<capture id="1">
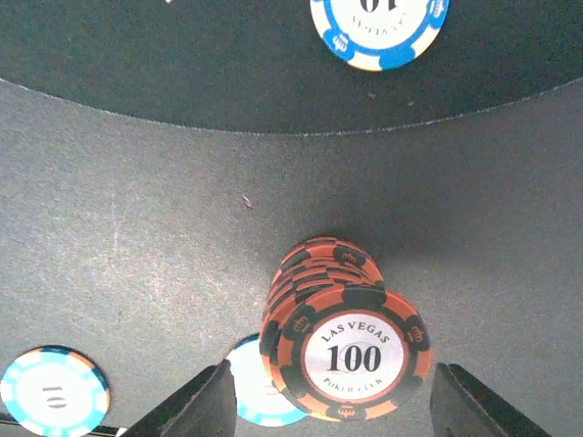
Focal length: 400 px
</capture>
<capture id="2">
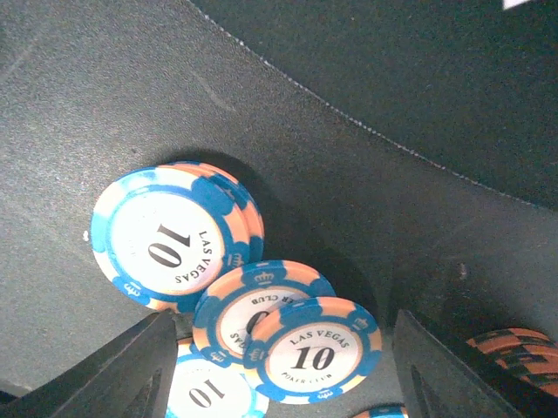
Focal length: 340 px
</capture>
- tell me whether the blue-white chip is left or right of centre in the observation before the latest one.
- Right.
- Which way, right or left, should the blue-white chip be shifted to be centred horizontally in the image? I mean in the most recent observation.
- Right.
